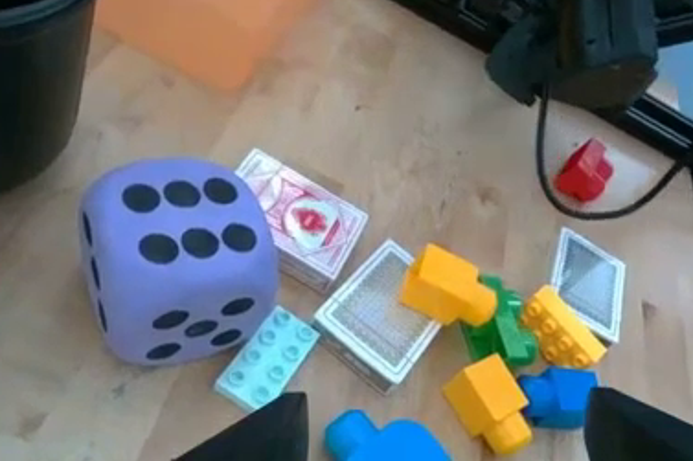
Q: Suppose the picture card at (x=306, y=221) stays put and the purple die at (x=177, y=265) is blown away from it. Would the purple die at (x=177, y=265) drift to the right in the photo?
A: No
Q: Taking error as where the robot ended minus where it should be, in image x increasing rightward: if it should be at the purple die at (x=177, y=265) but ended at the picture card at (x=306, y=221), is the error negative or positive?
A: Positive
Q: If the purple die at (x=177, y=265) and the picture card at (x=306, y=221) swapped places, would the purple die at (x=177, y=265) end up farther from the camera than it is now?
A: Yes
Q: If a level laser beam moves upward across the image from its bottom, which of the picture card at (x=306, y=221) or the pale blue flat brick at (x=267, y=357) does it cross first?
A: The pale blue flat brick
